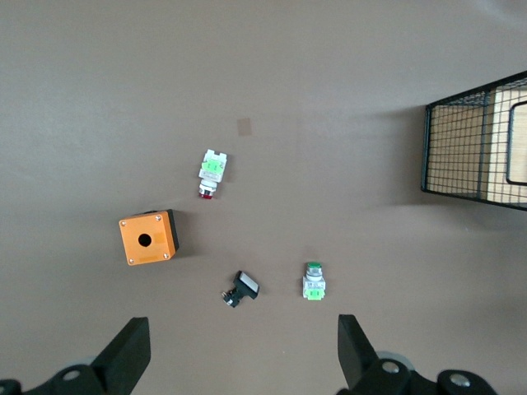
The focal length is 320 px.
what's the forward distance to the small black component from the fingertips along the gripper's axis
394 mm
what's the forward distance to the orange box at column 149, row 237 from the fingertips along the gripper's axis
365 mm
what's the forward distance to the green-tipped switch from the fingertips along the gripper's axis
403 mm
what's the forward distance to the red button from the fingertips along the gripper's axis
388 mm
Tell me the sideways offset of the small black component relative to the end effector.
35 mm left
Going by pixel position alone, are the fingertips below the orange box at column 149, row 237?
yes
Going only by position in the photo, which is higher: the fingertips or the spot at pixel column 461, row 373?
the fingertips
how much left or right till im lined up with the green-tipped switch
95 mm right
